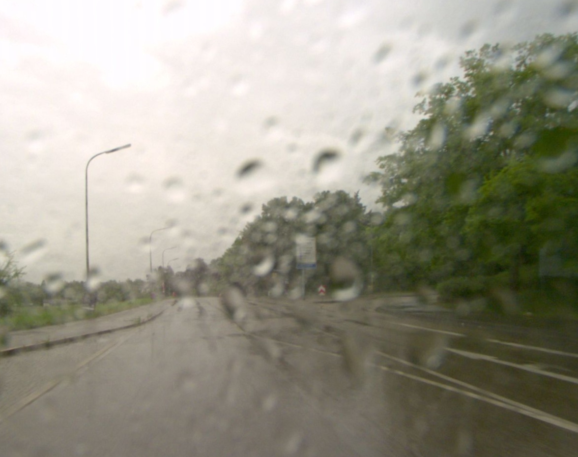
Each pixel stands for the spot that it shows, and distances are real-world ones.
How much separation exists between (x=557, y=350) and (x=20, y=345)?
13.1m

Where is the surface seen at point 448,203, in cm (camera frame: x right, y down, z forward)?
(734, -98, 2453)

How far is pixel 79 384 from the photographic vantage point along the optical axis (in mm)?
7091

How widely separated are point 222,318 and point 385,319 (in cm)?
719

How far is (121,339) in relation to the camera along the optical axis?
535 inches

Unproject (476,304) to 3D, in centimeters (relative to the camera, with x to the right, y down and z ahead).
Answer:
(855, 381, 2359)

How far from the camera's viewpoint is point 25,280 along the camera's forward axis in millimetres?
20855

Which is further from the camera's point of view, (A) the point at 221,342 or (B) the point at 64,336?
(B) the point at 64,336

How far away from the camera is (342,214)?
2898 inches

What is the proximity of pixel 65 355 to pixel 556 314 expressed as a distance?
1687 centimetres

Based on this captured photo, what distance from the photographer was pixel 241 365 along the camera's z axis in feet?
28.0

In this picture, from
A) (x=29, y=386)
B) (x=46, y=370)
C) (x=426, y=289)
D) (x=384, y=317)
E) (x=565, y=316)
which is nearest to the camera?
(x=29, y=386)

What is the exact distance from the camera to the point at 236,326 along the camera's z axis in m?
16.5

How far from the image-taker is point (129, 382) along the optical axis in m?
7.37

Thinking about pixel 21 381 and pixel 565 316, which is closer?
pixel 21 381

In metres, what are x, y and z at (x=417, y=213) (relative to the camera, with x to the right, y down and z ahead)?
(6.00, -0.59, 24.74)

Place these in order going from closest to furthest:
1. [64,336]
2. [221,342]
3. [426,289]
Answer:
1. [221,342]
2. [64,336]
3. [426,289]

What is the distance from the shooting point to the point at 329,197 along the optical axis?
70.3m

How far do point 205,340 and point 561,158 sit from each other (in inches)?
682

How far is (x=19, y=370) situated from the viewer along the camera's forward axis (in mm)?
8401

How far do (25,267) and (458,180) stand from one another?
21668 mm

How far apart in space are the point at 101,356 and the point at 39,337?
441cm

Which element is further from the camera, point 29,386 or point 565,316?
point 565,316
